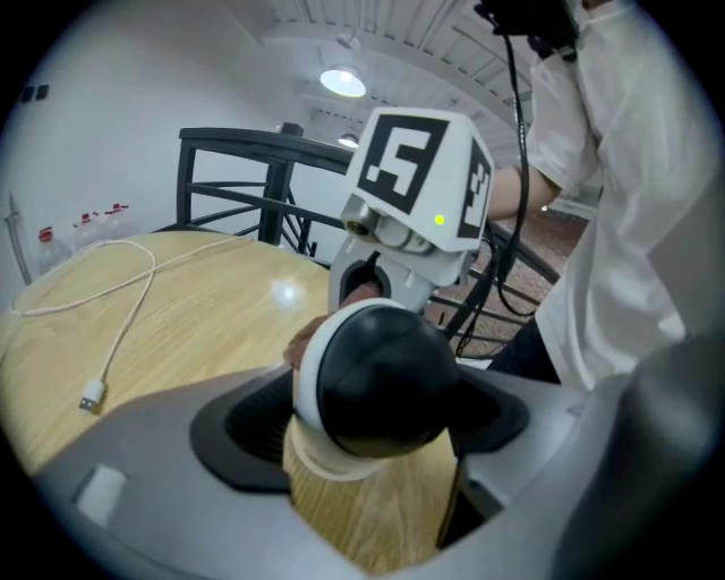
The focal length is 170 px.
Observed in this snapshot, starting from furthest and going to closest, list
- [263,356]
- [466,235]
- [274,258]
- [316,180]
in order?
1. [316,180]
2. [274,258]
3. [263,356]
4. [466,235]

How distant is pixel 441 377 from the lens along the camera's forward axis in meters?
0.08

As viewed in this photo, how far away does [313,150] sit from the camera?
0.39 m

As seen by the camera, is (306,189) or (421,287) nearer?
(421,287)

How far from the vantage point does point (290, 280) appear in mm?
246

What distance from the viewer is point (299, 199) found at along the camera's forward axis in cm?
252.3

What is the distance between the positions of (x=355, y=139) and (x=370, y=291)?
3.38m

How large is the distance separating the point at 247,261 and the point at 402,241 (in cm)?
26.0

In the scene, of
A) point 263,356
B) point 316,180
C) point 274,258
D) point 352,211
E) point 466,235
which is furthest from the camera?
point 316,180

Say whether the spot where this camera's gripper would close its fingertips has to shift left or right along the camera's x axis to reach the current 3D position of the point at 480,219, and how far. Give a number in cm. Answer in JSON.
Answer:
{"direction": "right", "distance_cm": 6.2}

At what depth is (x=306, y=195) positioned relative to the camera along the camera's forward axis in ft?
8.21

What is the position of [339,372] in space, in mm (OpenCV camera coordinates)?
(-13, 45, 84)

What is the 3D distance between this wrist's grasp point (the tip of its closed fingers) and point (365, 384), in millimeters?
30

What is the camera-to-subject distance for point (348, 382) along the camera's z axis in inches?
3.21

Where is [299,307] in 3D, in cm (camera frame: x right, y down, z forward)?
(-8.0, 2.5, 20.5)

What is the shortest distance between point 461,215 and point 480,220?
3.6 cm

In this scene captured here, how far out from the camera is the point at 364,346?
8.5 centimetres

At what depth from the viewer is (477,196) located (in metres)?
0.07

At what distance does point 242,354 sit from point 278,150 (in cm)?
54.8

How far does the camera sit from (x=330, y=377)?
85 millimetres

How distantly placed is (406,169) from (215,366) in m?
0.19

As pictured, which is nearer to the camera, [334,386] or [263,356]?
[334,386]

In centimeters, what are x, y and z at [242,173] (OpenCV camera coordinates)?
(-162.6, -154.7, 176.2)

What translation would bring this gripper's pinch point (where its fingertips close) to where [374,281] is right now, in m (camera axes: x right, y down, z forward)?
(0.002, -0.059, 0.033)

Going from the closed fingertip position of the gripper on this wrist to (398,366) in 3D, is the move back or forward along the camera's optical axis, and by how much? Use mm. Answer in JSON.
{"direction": "back", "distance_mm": 29}

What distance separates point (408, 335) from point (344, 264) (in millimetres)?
86

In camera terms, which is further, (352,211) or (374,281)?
(374,281)
